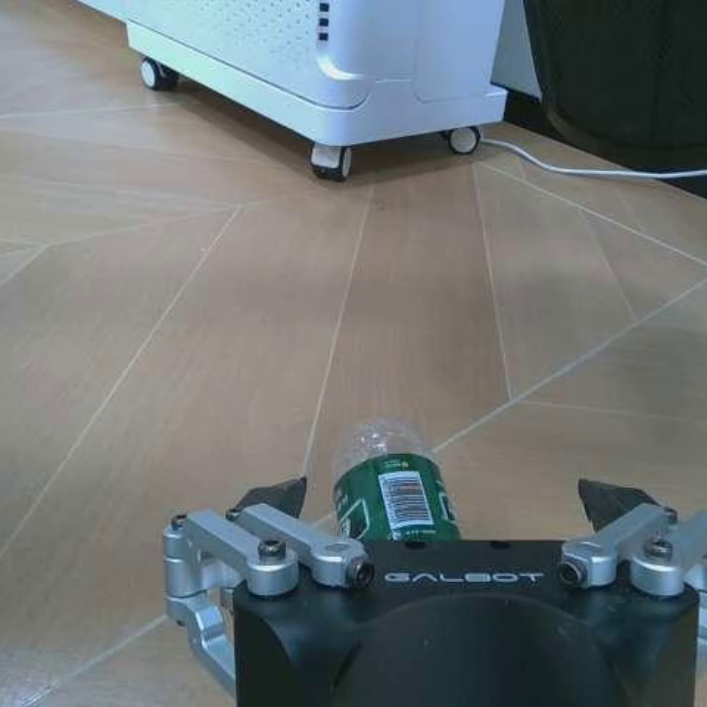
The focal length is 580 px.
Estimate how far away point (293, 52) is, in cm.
65.7
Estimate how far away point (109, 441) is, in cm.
35.7
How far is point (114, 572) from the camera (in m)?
0.290
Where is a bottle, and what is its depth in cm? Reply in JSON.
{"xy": [391, 497], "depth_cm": 27.8}
